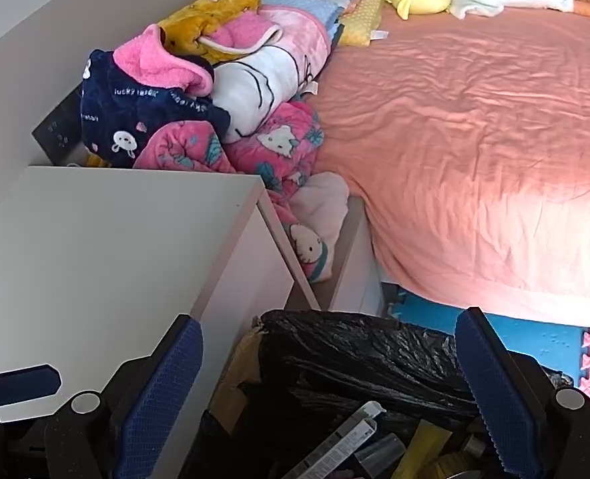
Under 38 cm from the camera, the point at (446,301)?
No.
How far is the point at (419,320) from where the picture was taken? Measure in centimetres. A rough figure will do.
103
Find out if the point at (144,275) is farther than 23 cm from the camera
Yes.
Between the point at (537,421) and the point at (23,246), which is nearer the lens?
point at (537,421)
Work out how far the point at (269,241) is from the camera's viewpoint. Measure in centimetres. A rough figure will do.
46
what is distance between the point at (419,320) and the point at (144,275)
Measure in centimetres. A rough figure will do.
83
